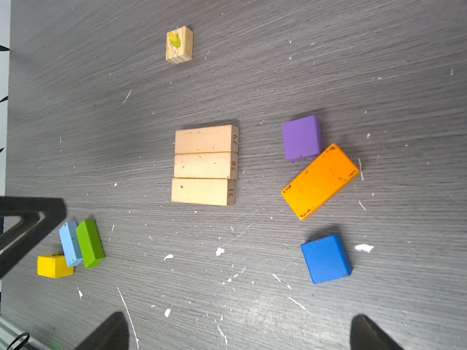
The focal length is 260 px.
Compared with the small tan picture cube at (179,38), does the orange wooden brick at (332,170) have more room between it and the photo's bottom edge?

no

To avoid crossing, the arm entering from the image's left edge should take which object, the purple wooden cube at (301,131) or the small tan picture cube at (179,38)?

the small tan picture cube

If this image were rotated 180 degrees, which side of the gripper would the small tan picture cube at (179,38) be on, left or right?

right

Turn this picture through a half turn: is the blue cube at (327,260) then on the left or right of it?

left

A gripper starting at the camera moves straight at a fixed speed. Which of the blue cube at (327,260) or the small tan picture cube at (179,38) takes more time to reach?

the small tan picture cube

